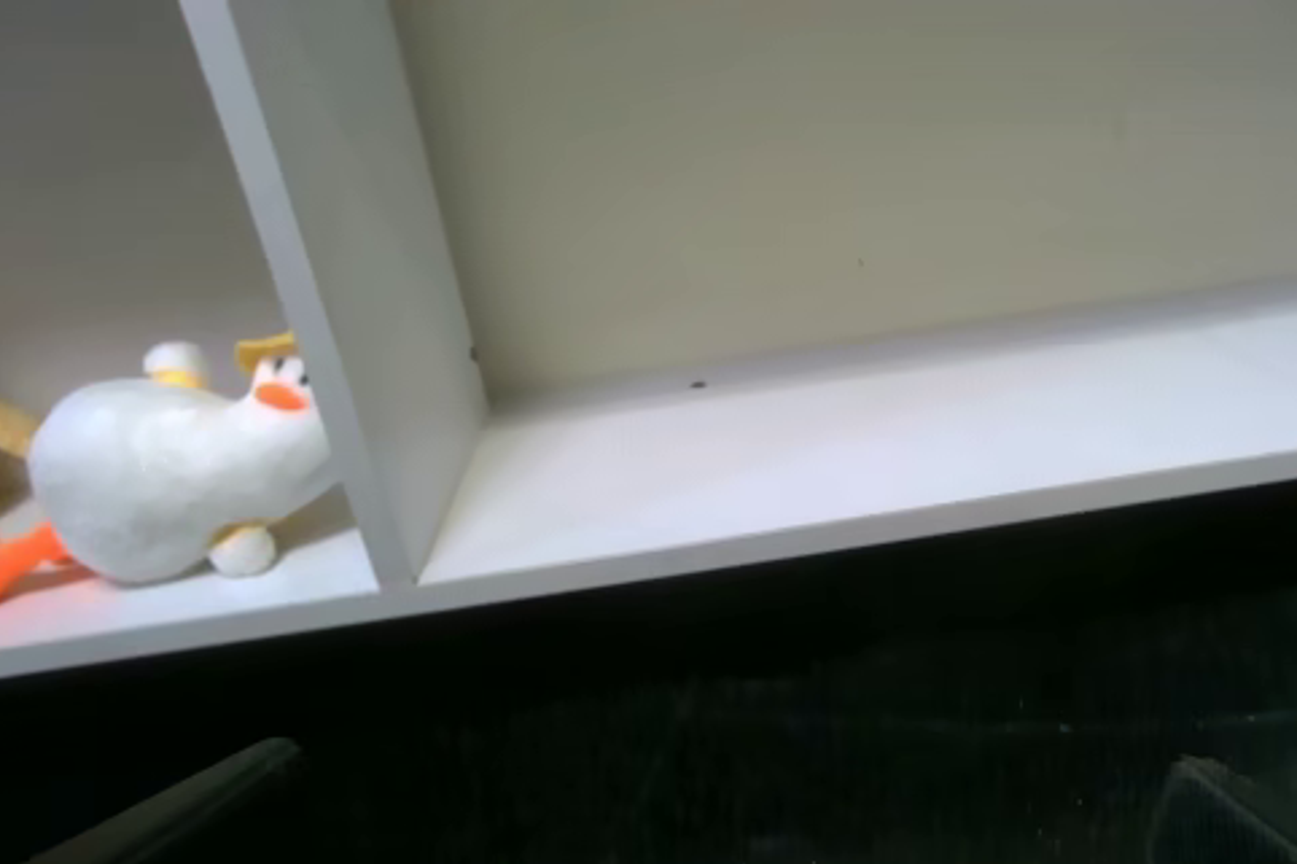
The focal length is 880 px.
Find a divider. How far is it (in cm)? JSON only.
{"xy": [337, 297], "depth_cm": 27.0}
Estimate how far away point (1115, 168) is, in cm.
43.0
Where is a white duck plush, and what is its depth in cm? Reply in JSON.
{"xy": [162, 472], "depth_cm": 29.7}
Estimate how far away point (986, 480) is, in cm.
32.9
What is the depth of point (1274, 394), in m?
0.366
